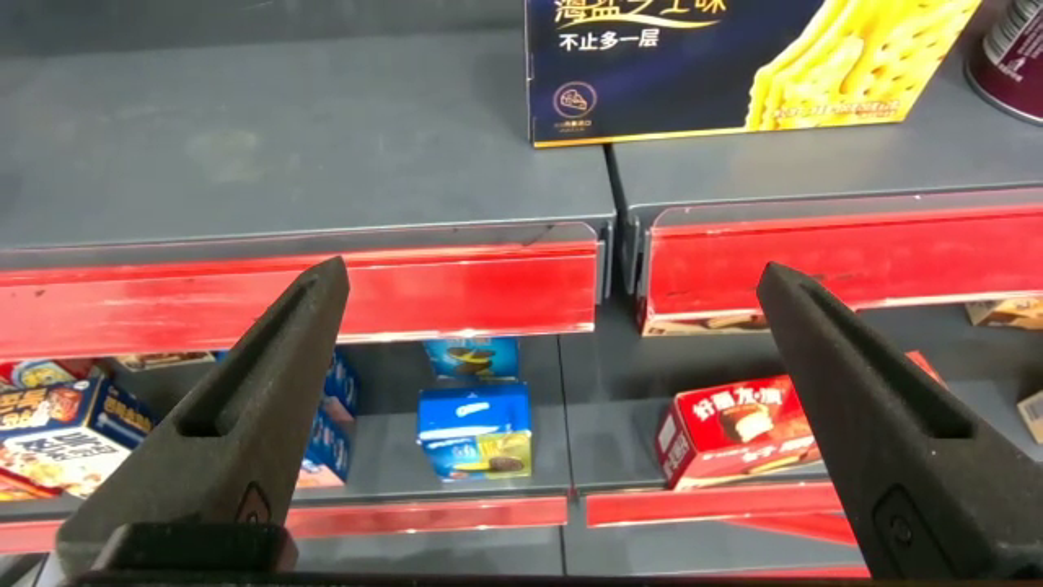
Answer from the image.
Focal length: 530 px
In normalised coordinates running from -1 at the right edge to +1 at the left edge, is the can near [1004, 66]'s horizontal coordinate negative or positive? negative
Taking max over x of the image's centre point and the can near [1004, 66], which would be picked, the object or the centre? the object
